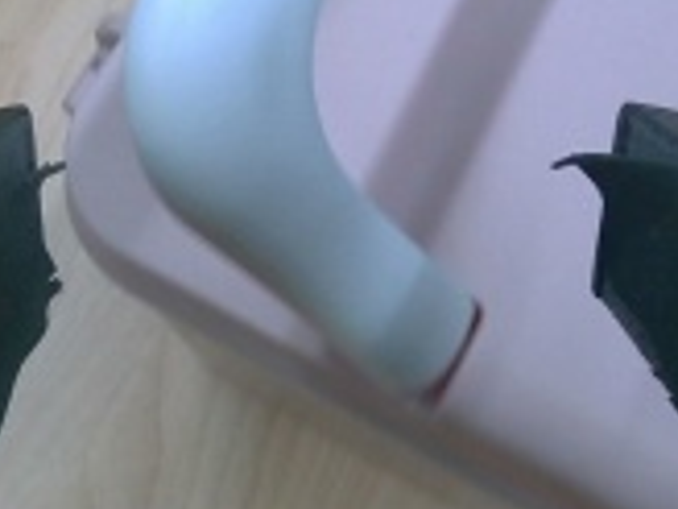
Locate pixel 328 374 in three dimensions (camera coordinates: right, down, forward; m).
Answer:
(-0.002, 0.021, 0.165)

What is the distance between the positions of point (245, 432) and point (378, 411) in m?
0.129

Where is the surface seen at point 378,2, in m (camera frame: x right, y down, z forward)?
(0.008, -0.051, 0.179)

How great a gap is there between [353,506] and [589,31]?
0.546 ft

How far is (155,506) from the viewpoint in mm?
282

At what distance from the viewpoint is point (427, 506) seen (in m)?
0.285

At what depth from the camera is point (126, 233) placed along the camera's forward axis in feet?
0.549

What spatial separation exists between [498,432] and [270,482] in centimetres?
13.9

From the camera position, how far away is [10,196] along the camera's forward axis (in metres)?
0.093

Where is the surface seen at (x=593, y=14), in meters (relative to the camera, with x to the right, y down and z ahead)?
(0.051, -0.048, 0.181)

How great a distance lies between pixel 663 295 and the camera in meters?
0.101

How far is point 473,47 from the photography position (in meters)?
0.177

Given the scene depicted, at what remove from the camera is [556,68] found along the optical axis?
0.585 feet

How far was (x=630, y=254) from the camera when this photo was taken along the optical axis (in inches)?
4.25

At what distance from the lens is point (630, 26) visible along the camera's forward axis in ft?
0.596
